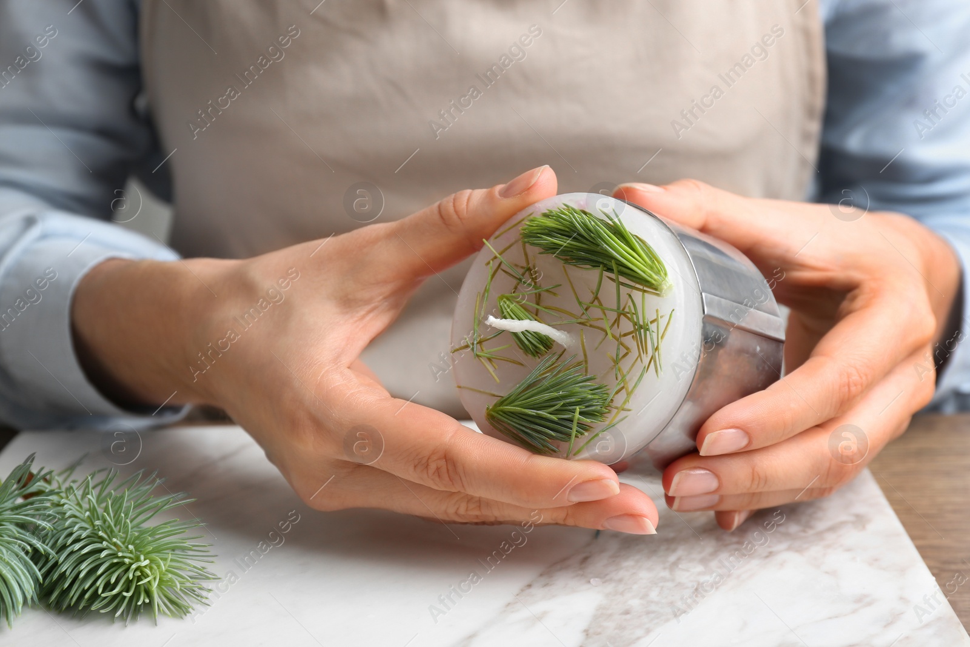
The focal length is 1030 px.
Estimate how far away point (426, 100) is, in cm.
43.8
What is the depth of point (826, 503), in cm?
36.9
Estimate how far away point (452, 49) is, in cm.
43.2
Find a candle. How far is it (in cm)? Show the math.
Pixel: (605, 330)
Edges: (451, 336), (780, 330)
Apparent span = √((780 − 451)² + (336 − 330)²) = 329 px
Actual span ≈ 9.8 cm
Depth = focal length × actual span / apparent span = 1030 × 9.8 / 329 = 30.7 cm
